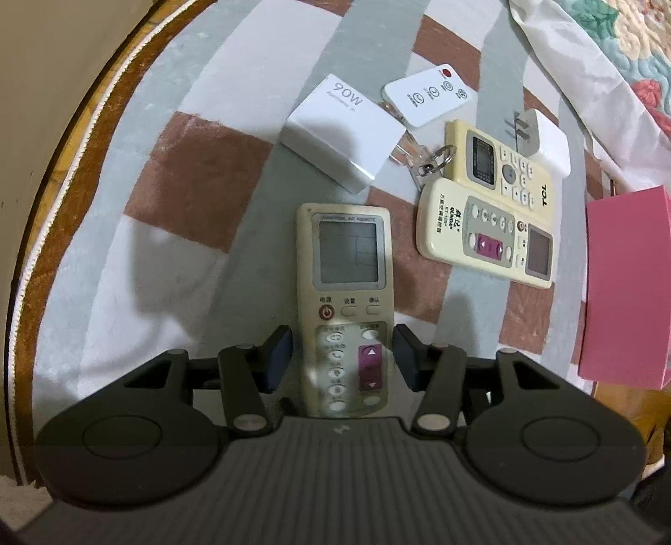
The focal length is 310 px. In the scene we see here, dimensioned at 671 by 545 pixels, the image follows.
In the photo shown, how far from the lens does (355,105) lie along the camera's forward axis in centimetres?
15.9

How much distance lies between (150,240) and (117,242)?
0.067ft

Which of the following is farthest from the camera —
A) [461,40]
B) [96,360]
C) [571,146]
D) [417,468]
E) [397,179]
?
[571,146]

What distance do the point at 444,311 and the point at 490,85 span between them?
21.7 centimetres

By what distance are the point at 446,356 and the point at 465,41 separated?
0.983ft

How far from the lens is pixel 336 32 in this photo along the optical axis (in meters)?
0.190

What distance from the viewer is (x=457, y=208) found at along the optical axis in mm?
185

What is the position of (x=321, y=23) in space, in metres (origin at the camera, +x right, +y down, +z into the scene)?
(-0.013, -0.178, 0.187)

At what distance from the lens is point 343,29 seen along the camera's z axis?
192 millimetres

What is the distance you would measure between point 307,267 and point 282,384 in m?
0.066

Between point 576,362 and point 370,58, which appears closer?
point 370,58

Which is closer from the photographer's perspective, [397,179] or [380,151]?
[380,151]

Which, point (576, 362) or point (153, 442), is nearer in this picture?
point (153, 442)

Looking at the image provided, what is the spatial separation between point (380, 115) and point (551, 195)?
0.590ft

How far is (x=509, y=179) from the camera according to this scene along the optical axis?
0.208 meters

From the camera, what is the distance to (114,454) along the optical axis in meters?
0.043

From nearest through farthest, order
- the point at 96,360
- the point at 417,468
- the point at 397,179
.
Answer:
1. the point at 417,468
2. the point at 96,360
3. the point at 397,179

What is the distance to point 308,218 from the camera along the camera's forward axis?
0.478 feet

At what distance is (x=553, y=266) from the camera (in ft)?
0.803

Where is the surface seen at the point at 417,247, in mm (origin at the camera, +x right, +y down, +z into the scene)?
(49, -8, 193)

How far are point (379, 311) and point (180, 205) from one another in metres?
0.117

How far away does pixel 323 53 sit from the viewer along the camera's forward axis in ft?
0.607

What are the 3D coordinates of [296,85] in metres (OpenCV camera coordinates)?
(-0.027, -0.112, 0.177)
